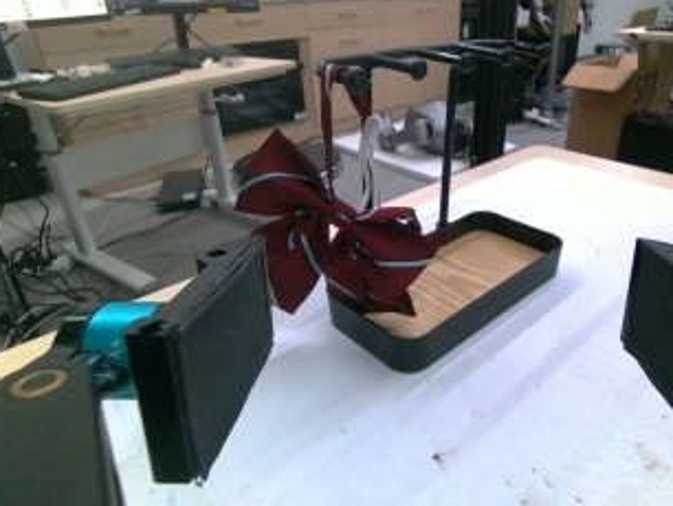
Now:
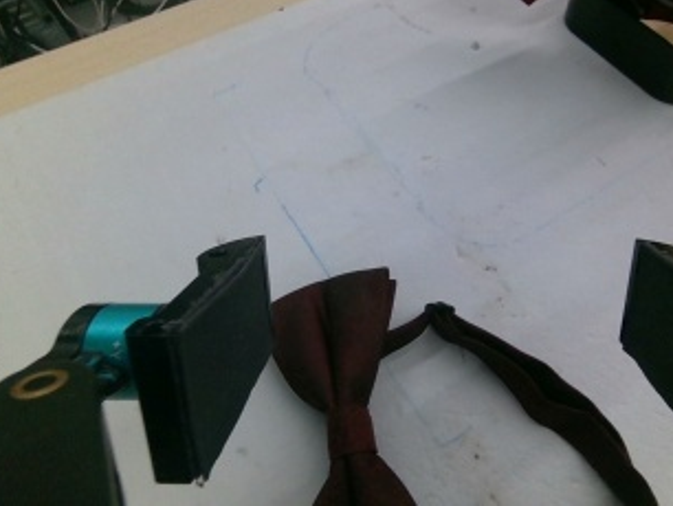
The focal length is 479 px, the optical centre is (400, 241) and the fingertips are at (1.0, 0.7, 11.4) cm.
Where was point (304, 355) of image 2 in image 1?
out of view
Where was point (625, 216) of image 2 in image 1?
[356, 477]
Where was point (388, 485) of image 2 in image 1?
out of view
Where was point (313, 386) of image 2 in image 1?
out of view
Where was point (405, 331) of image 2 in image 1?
out of view
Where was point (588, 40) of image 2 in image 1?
[346, 332]
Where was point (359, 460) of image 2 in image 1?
out of view
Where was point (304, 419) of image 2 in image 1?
out of view
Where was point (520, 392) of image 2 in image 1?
out of view
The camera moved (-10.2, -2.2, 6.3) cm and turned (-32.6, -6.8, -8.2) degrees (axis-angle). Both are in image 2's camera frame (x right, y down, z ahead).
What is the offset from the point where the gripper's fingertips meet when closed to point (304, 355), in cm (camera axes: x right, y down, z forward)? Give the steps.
Match in image 1: out of view, so can't triangulate
Depth by eye ≈ 17.7 cm
Right of the camera = (x - centre x) · depth / focal length = (304 - 400) · 17.7 / 479 = -3.5 cm
Down from the camera = (y - centre y) · depth / focal length = (355 - 241) · 17.7 / 479 = 4.2 cm
Offset = (right, down, depth) - fingertips = (-3.5, 4.2, 17.7) - (1.0, 0.7, 11.4) = (-4.5, 3.5, 6.3) cm
Would closing now pinch that exact spot? no
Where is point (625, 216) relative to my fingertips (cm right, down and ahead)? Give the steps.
Match in image 1: (356, 477)
Lens distortion: small
Corrected for the turn = (356, 477) rotated by (32.6, 6.8, 8.2) degrees = (405, 184)
Disparity in x = 405 - 625 = -220 px
Pixels from centre = 405 - 400 = 5 px
Depth = (focal length · move right - pixels from centre · move ahead) / disparity = (479 · (-10.2) - 5 · 6.3) / (-220) = (-4885.8 - 31.5) / (-220) = -4917.3 / (-220) = 22.4 cm
Right of the camera = (x - centre x) · depth / focal length = (625 - 400) · 22.4 / 479 = 10.5 cm
Down from the camera = (y - centre y) · depth / focal length = (216 - 241) · 22.4 / 479 = -1.2 cm
Offset = (right, down, depth) - fingertips = (10.5, -1.2, 22.4) - (1.0, 0.7, 11.4) = (9.5, -1.9, 11.0) cm
Would closing now pinch that exact spot? no
